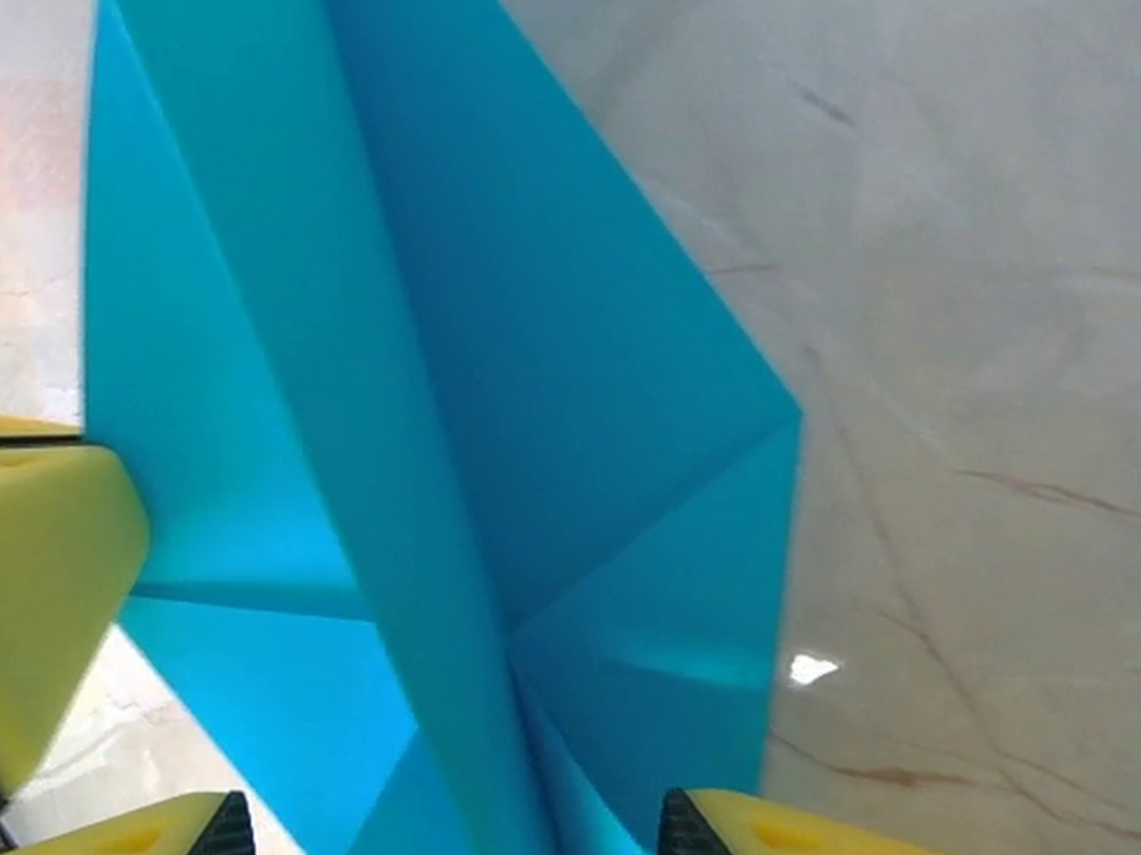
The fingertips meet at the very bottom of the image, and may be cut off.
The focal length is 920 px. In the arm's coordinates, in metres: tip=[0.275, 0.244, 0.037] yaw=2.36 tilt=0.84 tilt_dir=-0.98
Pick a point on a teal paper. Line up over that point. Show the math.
Teal paper: at (454, 437)
Where the gripper would land: (609, 740)
Gap right in the image ≈ -0.025 m
Gap up in the image ≈ 0.033 m
Image right, in the arm's axes = (cos(yaw), sin(yaw)) = (cos(2.36), sin(2.36)) = (-0.710, 0.704)
Image up, in the arm's axes = (-sin(yaw), cos(yaw)) = (-0.704, -0.710)
Move = gap right · image right + gap up · image up = -0.025 · (-0.710, 0.704) + 0.033 · (-0.704, -0.710) = (-0.005, -0.041) m
Goal = tip + move = (0.275, 0.244) + (-0.005, -0.041) = (0.270, 0.203) m
Length of the move = √((-0.005)² + (-0.041)²) = 0.041 m
Already lined up (within 0.02 m)? 0.041 ≥ 0.02, so no
